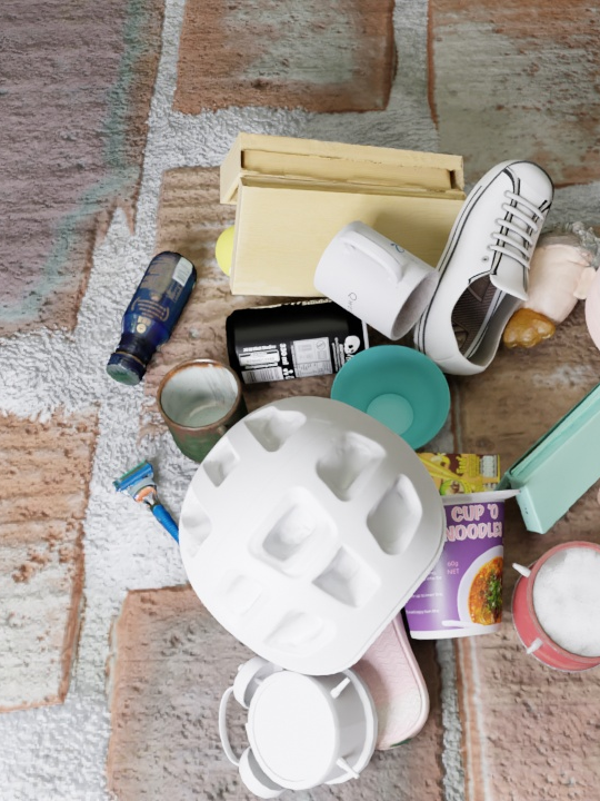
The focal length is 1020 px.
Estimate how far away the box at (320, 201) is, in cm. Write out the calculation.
Edge pixels: (219, 187), (466, 196)
Physical size across the view ≈ 26.9 cm
Size in pixels = √((466 - 219)² + (196 - 187)²) = 247 px
Distance from the camera = focal length × physical size / size in pixels = 1020 × 26.9 / 247 = 111.1 cm
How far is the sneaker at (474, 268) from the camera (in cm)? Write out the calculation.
Edge pixels: (524, 160), (447, 374)
Physical size across the view ≈ 23.7 cm
Size in pixels = √((524 - 447)² + (374 - 160)²) = 227 px
Distance from the camera = focal length × physical size / size in pixels = 1020 × 23.7 / 227 = 106.5 cm
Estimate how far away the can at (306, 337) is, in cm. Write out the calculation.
Edge pixels: (226, 349), (366, 331)
Physical size across the view ≈ 15.1 cm
Size in pixels = √((366 - 226)² + (349 - 331)²) = 141 px
Distance from the camera = focal length × physical size / size in pixels = 1020 × 15.1 / 141 = 109.2 cm
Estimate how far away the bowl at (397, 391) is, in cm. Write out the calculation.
Edge pixels: (349, 358), (447, 419)
Physical size across the view ≈ 12.0 cm
Size in pixels = √((447 - 349)² + (419 - 358)²) = 115 px
Distance from the camera = focal length × physical size / size in pixels = 1020 × 12.0 / 115 = 106.4 cm
